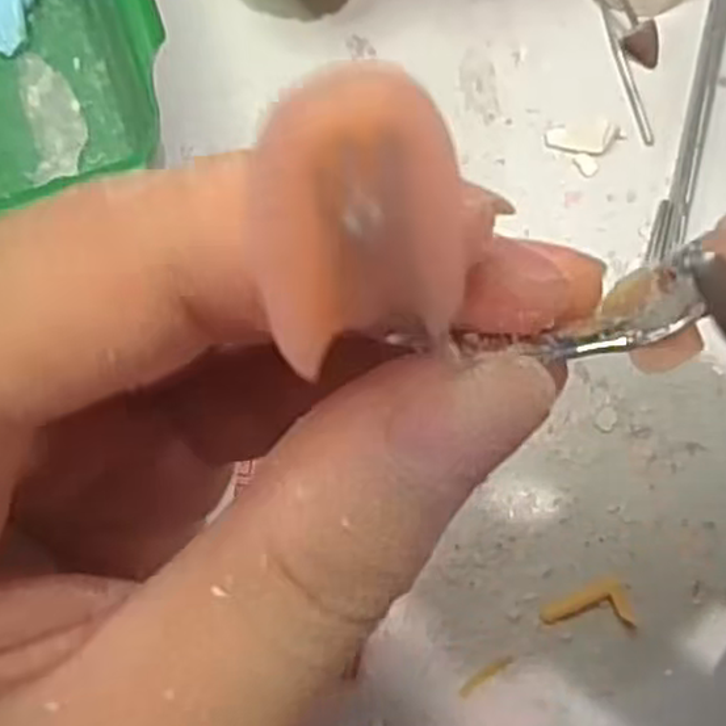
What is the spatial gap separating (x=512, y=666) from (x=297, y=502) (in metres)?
0.180

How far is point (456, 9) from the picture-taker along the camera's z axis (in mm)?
270

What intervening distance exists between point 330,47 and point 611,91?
0.273 feet

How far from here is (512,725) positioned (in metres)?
0.238

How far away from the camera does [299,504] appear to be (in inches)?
3.35

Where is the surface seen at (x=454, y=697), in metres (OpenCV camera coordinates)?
(0.027, 0.095, 0.239)

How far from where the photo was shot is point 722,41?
273 mm

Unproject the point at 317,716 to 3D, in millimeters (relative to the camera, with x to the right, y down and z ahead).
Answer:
(-11, 97, 236)

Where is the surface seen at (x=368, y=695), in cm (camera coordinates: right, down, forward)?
(0.3, 9.3, 23.9)

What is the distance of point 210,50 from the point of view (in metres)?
0.263

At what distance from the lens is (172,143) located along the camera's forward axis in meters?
0.257

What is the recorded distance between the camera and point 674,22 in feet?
0.898

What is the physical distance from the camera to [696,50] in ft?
0.893

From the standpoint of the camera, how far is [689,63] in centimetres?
27.2
